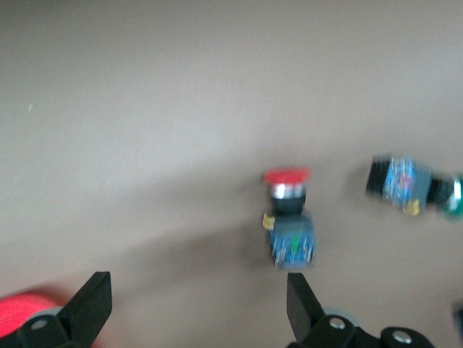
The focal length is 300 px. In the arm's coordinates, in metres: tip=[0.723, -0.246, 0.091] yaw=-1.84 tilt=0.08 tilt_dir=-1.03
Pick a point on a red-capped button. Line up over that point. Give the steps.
Red-capped button: at (287, 176)
Spot straight below the gripper: (201, 232)
Offset right in the image ≈ 0.074 m
Offset up in the image ≈ 0.050 m
Image right, in the arm's axes = (cos(yaw), sin(yaw)) = (cos(-1.84), sin(-1.84)) = (-0.266, -0.964)
Image up, in the arm's axes = (-sin(yaw), cos(yaw)) = (0.964, -0.266)
Move = offset right · image right + offset up · image up = 0.074 · (-0.266, -0.964) + 0.050 · (0.964, -0.266) = (0.029, -0.085) m
Goal = tip + move = (0.723, -0.246) + (0.029, -0.085) = (0.752, -0.331) m
Distance to move = √(0.029² + (-0.085)²) = 0.090 m
Lined up before moving (within 0.02 m)? 0.090 ≥ 0.02, so no
